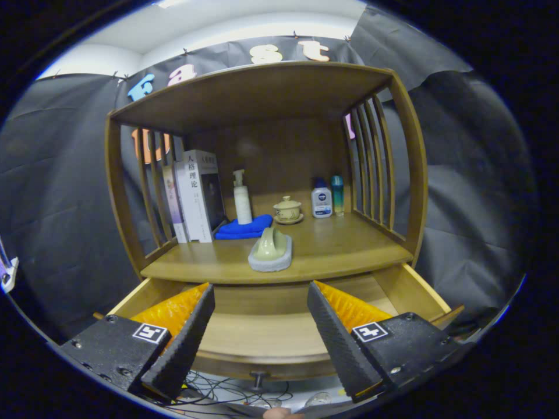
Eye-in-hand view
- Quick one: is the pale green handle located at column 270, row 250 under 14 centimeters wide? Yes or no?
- Yes
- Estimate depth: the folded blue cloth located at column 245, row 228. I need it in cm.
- 48.5 centimeters
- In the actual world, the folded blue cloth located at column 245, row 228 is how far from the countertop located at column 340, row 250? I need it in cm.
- 24.9 centimeters
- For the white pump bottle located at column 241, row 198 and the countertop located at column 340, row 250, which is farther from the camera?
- The white pump bottle
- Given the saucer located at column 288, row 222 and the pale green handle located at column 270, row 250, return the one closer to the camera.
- The pale green handle
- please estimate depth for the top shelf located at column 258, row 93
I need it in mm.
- 323 millimeters
